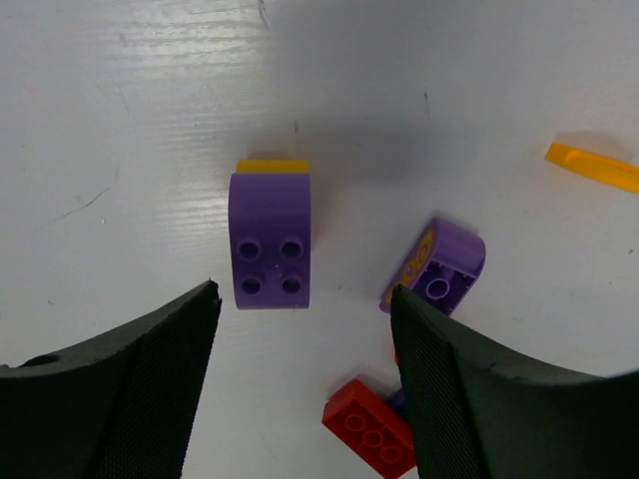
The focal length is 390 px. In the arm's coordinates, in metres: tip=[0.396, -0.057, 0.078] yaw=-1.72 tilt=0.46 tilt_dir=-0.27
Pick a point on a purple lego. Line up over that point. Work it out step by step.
Purple lego: pixel (270, 204)
Spot straight below the gripper: (302, 275)
Gap right in the image ≈ -0.012 m
Gap up in the image ≈ 0.030 m
Image right, in the arm's axes = (cos(yaw), sin(yaw)) = (cos(-1.72), sin(-1.72)) = (-0.149, -0.989)
Image up, in the arm's axes = (-sin(yaw), cos(yaw)) = (0.989, -0.149)
Move = gap right × image right + gap up × image up = -0.012 × (-0.149, -0.989) + 0.030 × (0.989, -0.149) = (0.031, 0.007) m
New position = tip + move = (0.396, -0.057) + (0.031, 0.007) = (0.427, -0.050) m
Distance to move = √(0.031² + 0.007²) = 0.032 m
Lined up to begin with (within 0.02 m)? 0.032 ≥ 0.02, so no
